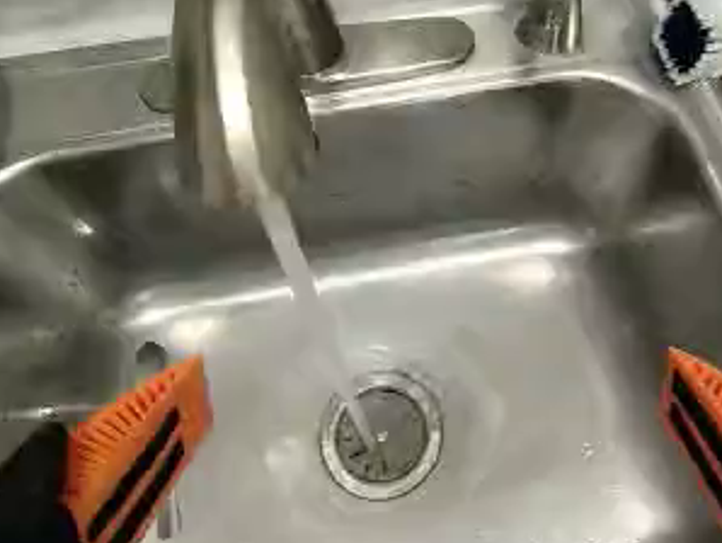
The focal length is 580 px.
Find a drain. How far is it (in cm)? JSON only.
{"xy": [403, 415], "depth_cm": 54.7}
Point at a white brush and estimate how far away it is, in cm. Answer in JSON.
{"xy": [706, 32], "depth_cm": 40.1}
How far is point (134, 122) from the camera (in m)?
0.436
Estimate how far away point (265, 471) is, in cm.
52.5
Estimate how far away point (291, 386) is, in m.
0.554
